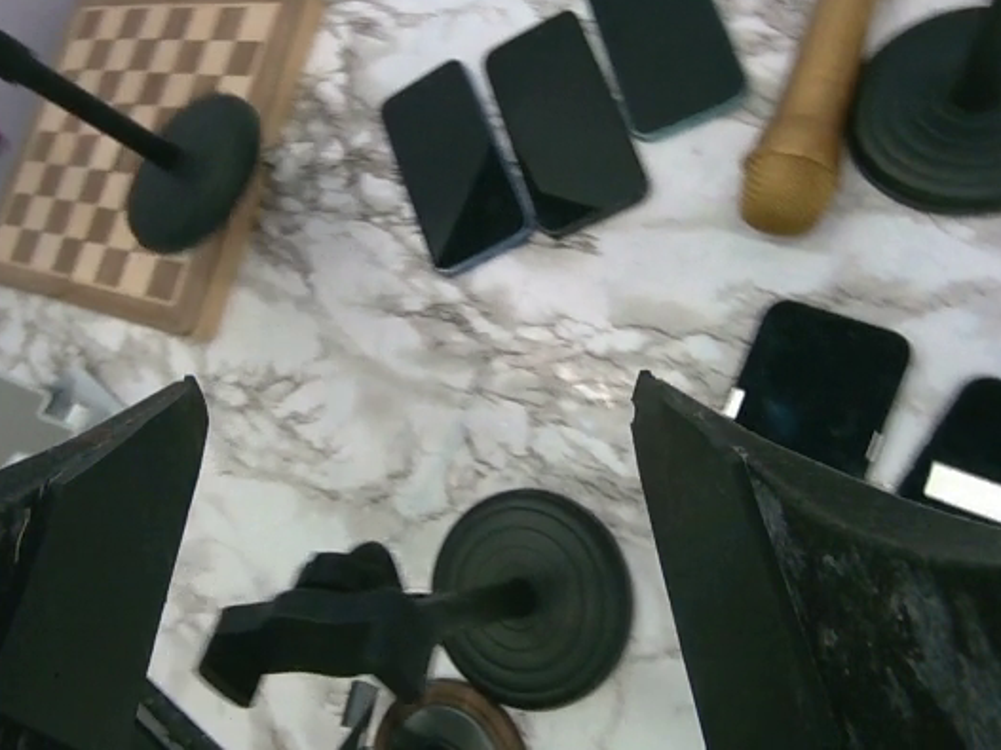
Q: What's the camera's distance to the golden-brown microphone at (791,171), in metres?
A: Somewhere near 0.364 metres.
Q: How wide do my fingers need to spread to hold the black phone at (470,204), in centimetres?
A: It's about 6.8 centimetres across.
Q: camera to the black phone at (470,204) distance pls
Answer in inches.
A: Somewhere near 18.9 inches.
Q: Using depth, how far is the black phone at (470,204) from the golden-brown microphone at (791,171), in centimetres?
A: roughly 19.4 centimetres
